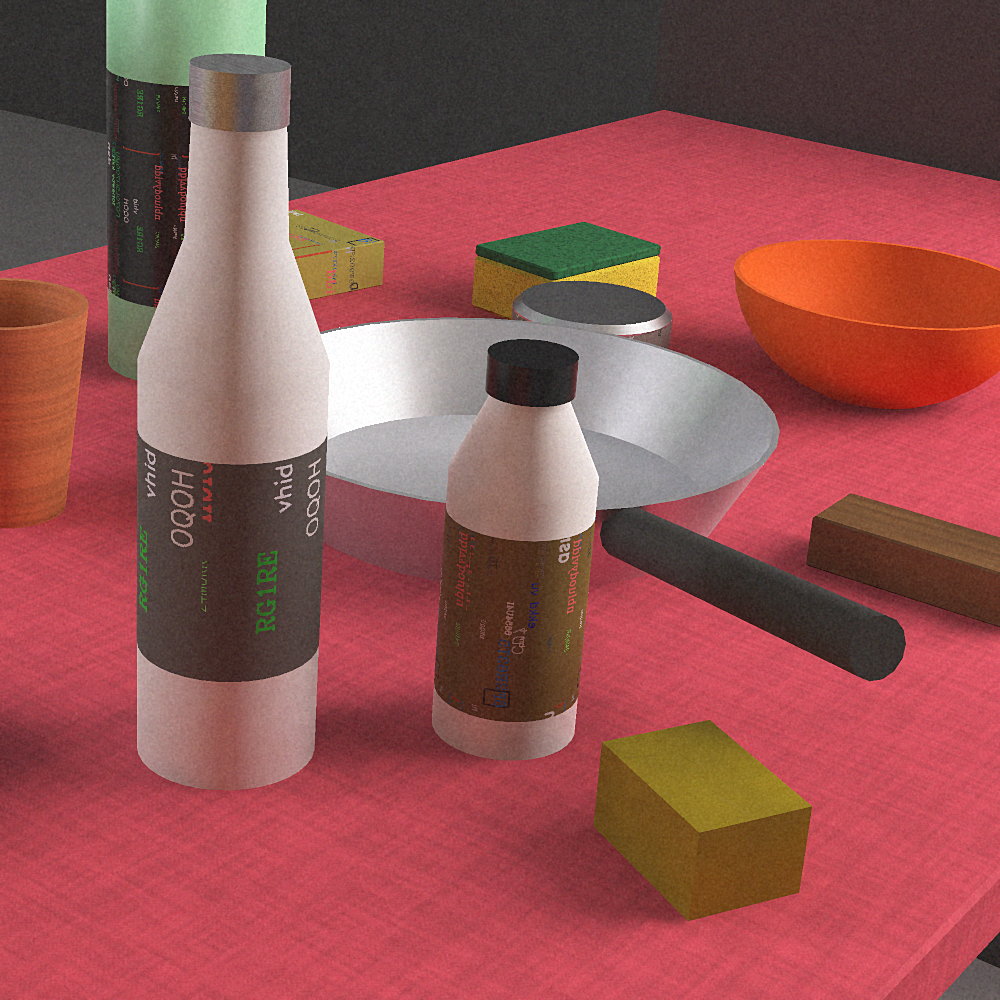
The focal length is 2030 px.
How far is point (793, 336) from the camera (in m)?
1.020
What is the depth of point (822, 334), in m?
1.006
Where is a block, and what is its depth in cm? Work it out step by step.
Pixel: (701, 818)
Edges: (623, 737), (782, 896)
Size in pixels = sqrt((782 - 623)^2 + (896 - 737)^2) = 225 px
Real size ≈ 7.0 cm
Distance = focal length * real size / size in pixels = 2030 * 7.0 / 225 = 63.2 cm
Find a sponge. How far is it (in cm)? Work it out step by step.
Pixel: (561, 263)
Edges: (474, 282), (659, 252)
Size in pixels = sqrt((659 - 474)^2 + (282 - 252)^2) = 187 px
Real size ≈ 11.1 cm
Distance = focal length * real size / size in pixels = 2030 * 11.1 / 187 = 120.5 cm
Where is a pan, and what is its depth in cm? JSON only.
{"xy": [634, 447], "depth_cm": 96.5}
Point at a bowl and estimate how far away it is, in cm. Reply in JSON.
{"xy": [878, 297], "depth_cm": 113.6}
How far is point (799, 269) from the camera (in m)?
1.128
